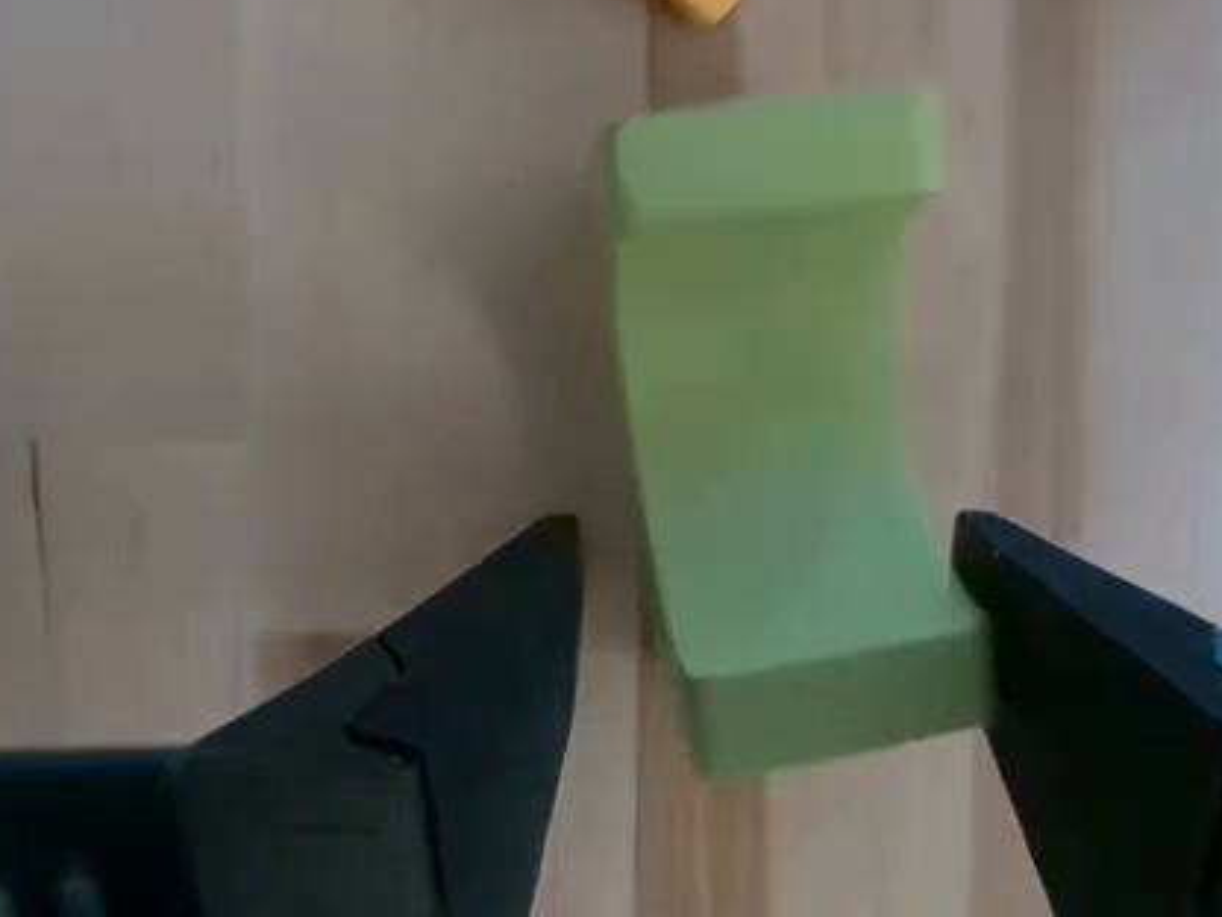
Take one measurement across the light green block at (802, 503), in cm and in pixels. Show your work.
Actual size ~ 6.0 cm
Endpoints: (768, 98), (824, 760)
Size in the image = sqrt((824 - 768)**2 + (760 - 98)**2) = 664 px
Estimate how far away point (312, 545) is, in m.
0.11
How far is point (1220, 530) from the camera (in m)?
0.13
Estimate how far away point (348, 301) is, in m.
0.11
